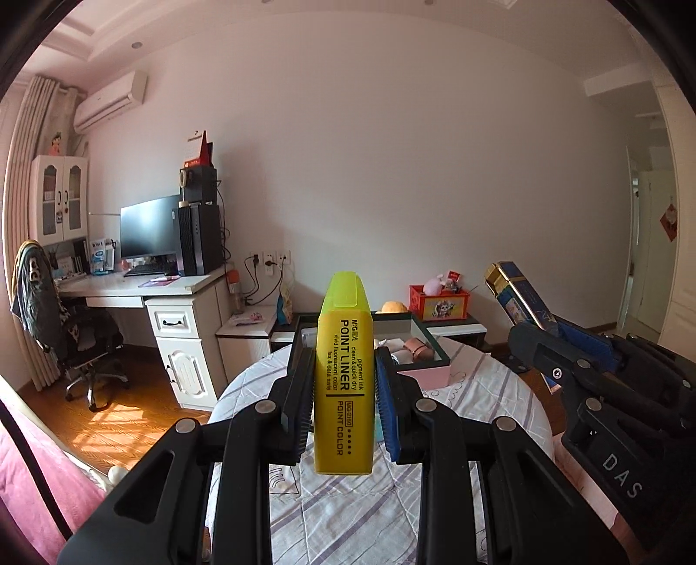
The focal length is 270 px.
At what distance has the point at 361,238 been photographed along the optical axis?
1.57 m

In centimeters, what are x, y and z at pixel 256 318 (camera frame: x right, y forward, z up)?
(-46.1, 138.1, -17.3)

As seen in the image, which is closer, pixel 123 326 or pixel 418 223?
pixel 418 223

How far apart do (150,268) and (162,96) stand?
50.97 inches

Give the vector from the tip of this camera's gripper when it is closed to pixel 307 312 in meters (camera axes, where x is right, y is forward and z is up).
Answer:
(-0.220, 1.535, -0.126)

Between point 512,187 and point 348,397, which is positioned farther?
point 512,187

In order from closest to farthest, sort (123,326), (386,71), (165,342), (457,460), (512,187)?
(457,460) < (165,342) < (386,71) < (512,187) < (123,326)

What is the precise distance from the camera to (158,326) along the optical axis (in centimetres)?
108.9

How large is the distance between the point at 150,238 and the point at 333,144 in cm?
127.8

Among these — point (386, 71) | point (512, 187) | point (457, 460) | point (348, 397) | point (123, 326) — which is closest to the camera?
point (457, 460)

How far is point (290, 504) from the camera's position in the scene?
22.1 cm

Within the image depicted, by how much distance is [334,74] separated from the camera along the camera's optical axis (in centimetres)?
131.3

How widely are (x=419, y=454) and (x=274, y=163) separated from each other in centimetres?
163.9

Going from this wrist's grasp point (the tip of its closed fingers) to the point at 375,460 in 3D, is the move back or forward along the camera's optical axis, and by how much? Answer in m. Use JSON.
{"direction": "forward", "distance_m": 0.159}

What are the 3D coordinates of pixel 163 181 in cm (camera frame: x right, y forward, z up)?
(-121.3, 141.8, 71.2)

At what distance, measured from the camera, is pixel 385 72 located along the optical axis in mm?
1315

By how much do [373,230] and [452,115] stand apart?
0.98m

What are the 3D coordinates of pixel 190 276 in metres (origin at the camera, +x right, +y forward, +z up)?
(-0.786, 1.227, 0.051)

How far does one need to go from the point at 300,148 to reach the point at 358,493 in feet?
5.28

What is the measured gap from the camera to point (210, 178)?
1280 mm

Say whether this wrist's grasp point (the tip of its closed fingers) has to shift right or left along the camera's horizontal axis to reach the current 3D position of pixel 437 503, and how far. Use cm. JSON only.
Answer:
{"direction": "right", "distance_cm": 2.1}

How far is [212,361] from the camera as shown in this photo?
122.7cm

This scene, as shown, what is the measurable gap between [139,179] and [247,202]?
3.035 feet

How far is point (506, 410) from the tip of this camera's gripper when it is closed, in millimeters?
381

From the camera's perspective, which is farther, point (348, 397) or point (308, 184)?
point (308, 184)

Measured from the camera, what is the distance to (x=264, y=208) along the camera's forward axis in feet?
4.93

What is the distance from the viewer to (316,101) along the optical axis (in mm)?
1359
